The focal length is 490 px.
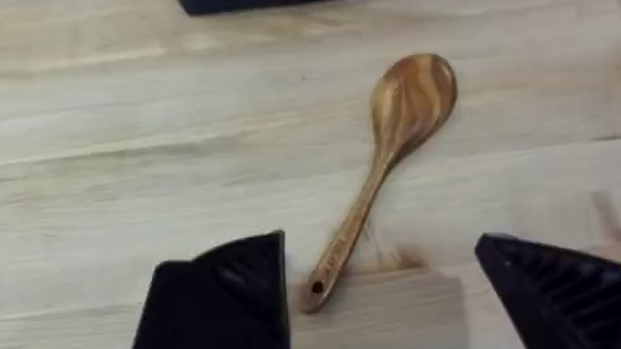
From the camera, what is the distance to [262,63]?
1.509 ft

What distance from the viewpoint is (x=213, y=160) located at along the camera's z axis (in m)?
0.429

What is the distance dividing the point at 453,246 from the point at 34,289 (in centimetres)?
35.3

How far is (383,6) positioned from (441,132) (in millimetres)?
137

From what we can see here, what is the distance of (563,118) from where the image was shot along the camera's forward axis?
447 mm

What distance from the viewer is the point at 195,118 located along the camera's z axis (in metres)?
0.441

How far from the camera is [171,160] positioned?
0.428 meters

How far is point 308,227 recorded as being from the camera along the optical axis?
41.3cm

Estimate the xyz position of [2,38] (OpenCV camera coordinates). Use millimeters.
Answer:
(-301, -133, 465)

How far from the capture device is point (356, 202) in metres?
0.411

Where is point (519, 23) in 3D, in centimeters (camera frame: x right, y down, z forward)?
(19.1, -13.8, 47.7)

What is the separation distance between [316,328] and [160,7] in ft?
1.103

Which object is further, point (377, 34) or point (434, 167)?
point (377, 34)

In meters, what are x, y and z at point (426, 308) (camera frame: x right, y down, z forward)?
(0.093, 0.108, 0.395)

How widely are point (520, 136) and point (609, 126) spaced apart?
7.6cm

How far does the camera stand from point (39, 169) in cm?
42.3

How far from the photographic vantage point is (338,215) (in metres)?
0.416

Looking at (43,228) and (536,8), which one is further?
(536,8)

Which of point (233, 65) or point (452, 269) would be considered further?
point (233, 65)

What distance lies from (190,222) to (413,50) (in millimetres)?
256

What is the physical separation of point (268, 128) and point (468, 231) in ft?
0.630
